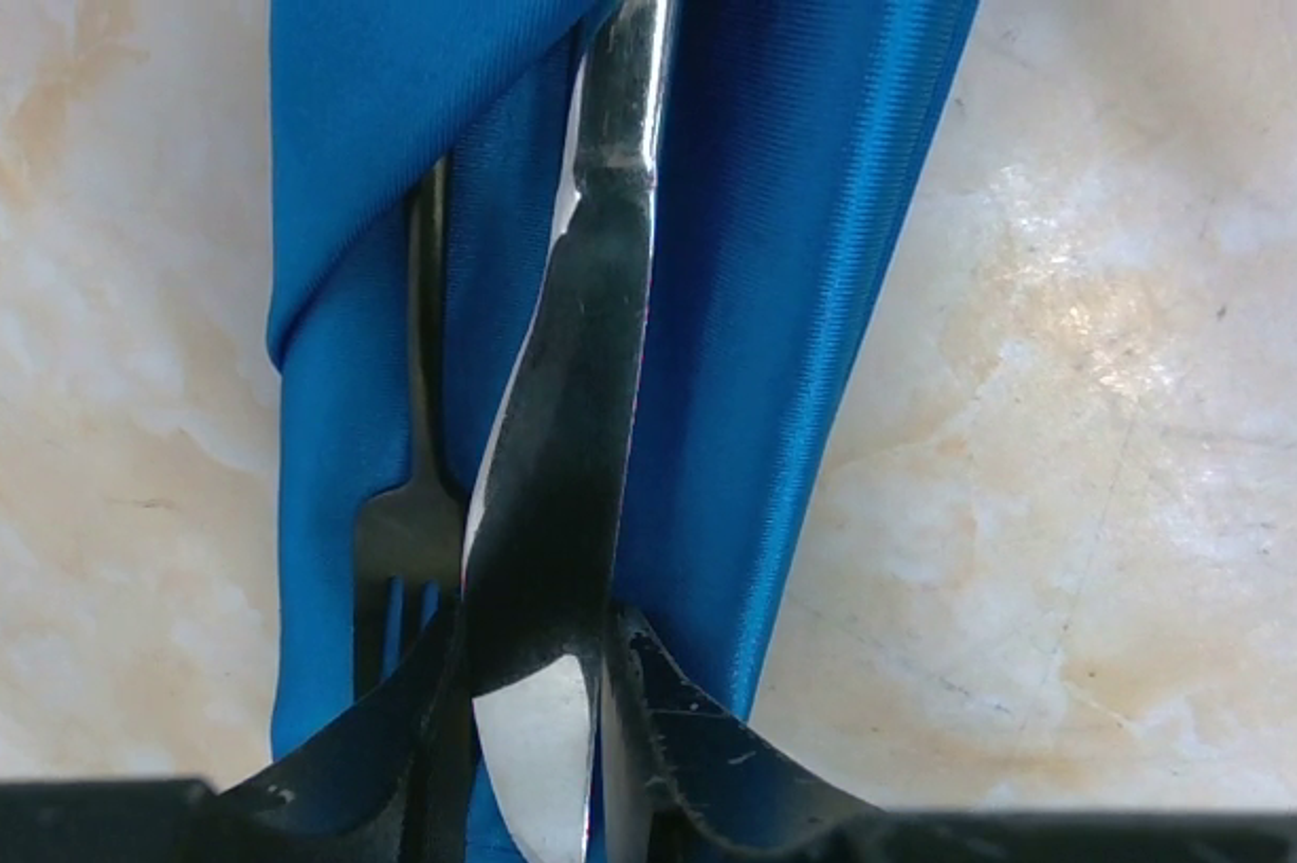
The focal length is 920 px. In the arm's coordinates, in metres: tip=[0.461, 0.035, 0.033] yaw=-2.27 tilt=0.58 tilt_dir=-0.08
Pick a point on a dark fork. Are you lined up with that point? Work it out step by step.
Dark fork: at (411, 519)
Where the gripper would land: (541, 626)
Error right in the image ≈ -0.022 m
Error up in the image ≈ 0.015 m
Image right, in the arm's axes = (cos(yaw), sin(yaw)) = (cos(-2.27), sin(-2.27)) = (-0.644, -0.765)
Image up, in the arm's axes = (-sin(yaw), cos(yaw)) = (0.765, -0.644)
Move = error right × image right + error up × image up = -0.022 × (-0.644, -0.765) + 0.015 × (0.765, -0.644) = (0.026, 0.007) m
Goal = tip + move = (0.461, 0.035) + (0.026, 0.007) = (0.487, 0.042) m
Distance to move = √(0.026² + 0.007²) = 0.027 m
Lined up (within 0.02 m)? 0.027 ≥ 0.02, so no
